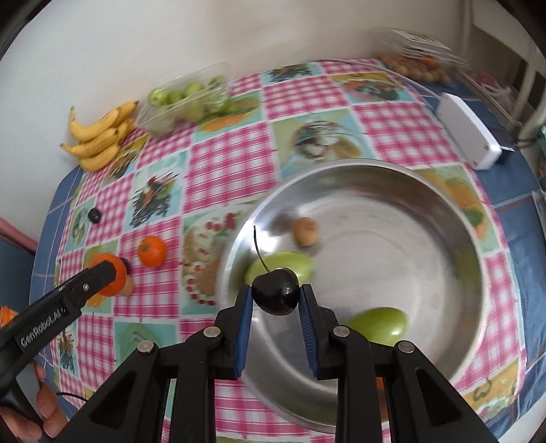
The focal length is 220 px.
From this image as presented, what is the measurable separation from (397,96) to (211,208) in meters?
0.327

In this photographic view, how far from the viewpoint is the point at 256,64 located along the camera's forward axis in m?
0.367

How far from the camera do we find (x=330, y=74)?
32.9cm

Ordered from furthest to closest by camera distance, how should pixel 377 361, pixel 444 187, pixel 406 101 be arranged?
pixel 406 101 > pixel 444 187 > pixel 377 361

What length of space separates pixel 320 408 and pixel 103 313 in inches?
11.85

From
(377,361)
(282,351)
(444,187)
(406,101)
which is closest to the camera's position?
(377,361)

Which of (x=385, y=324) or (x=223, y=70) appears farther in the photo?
(x=223, y=70)

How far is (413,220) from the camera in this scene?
0.180m

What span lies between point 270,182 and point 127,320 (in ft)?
0.816

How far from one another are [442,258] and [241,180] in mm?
233

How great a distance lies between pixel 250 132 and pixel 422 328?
310 millimetres

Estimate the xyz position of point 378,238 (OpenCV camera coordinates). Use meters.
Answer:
(0.098, 0.015, 0.186)

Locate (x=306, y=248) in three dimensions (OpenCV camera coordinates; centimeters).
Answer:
(3.1, 2.5, 19.8)

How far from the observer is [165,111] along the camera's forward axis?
0.293 m

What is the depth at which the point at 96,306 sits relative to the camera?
0.230 meters

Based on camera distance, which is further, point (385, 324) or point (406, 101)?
point (406, 101)

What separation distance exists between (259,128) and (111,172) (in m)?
0.330

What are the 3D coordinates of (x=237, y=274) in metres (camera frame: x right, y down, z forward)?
(-0.030, 0.045, 0.178)

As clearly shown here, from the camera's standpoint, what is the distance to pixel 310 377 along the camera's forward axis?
14.6 cm

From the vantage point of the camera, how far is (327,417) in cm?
10.8

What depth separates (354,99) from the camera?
276mm

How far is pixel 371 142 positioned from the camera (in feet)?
0.776

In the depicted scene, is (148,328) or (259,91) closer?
(148,328)
